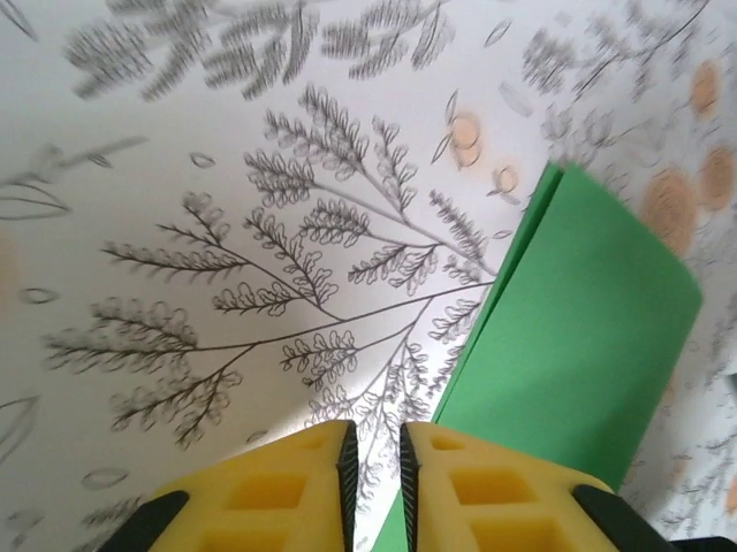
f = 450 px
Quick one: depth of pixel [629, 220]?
around 161 millimeters
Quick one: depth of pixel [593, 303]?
around 154 millimeters
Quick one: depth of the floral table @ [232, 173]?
around 92 millimeters
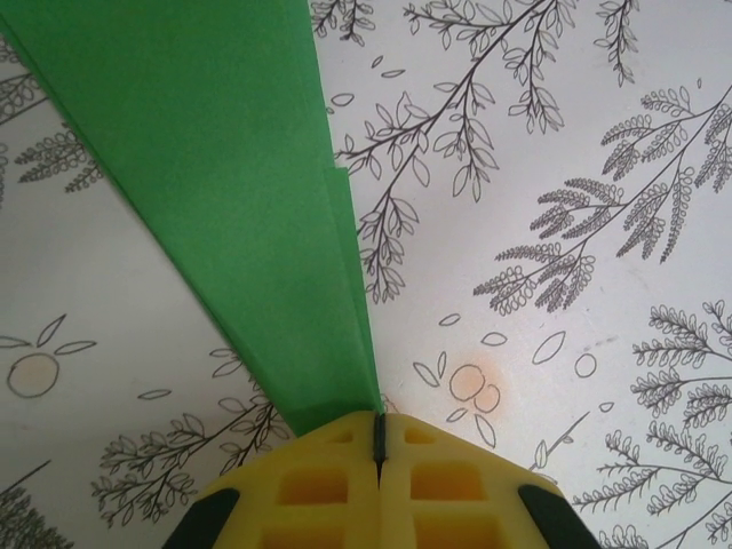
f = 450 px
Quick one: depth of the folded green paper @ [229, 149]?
around 90 millimeters
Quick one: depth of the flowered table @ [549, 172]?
around 112 millimeters
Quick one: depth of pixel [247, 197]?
around 91 millimeters
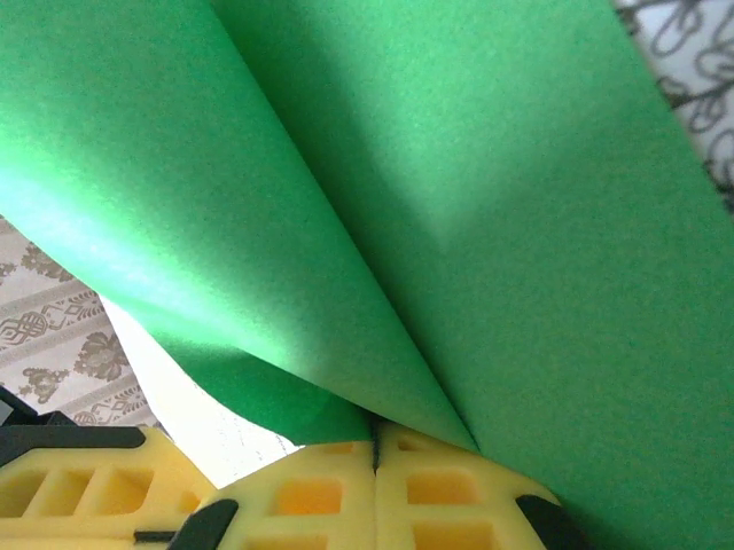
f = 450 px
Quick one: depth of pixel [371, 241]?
around 66 millimeters
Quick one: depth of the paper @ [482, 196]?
around 52 millimeters
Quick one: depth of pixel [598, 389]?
around 52 millimeters
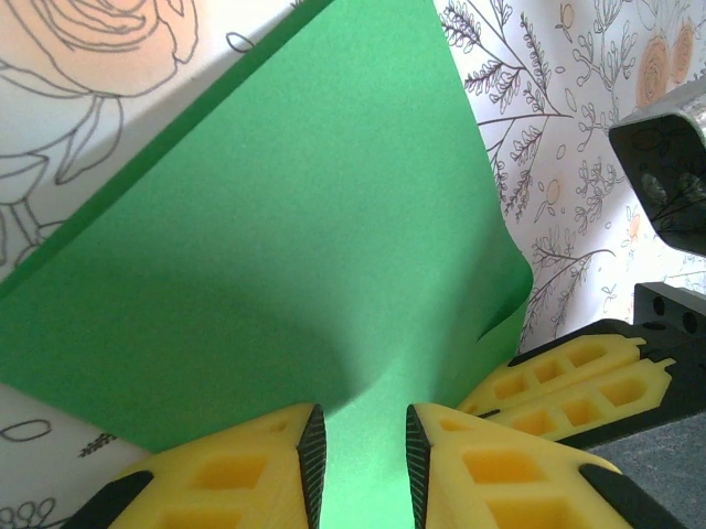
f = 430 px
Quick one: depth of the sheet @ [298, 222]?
around 81 millimeters
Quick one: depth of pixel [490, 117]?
around 117 millimeters
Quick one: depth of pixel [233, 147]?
around 70 millimeters
